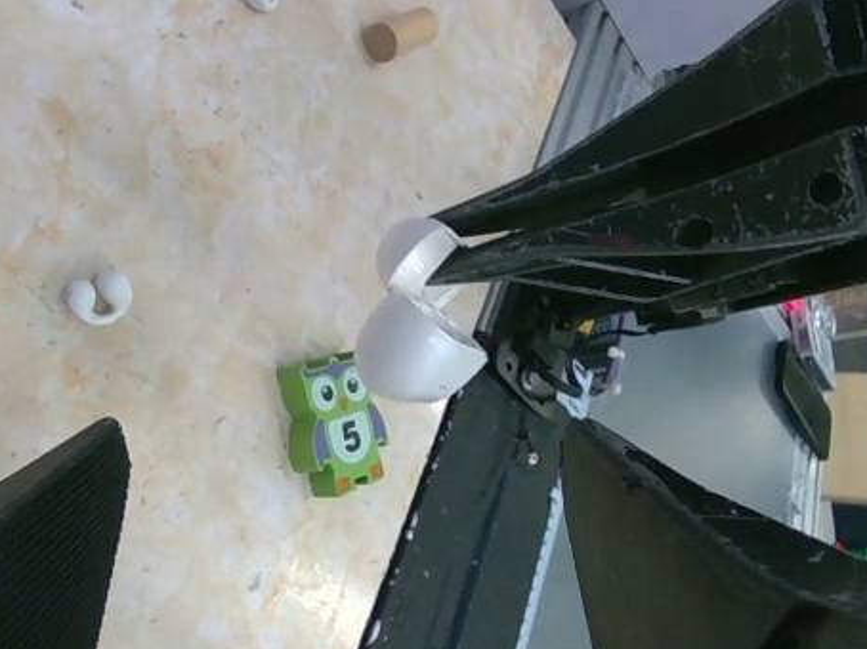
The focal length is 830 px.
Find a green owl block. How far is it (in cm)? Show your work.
Location: (340, 430)
Edge pixels: (318, 360), (349, 492)
Size in the image = sqrt((349 - 318)^2 + (492 - 360)^2) = 136 px
Real size: about 6.9 cm
Distance from the camera = focal length * real size / size in the image = 830 * 6.9 / 136 = 42.1 cm
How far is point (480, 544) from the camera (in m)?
0.512
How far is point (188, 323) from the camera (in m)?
0.392
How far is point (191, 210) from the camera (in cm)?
40.4
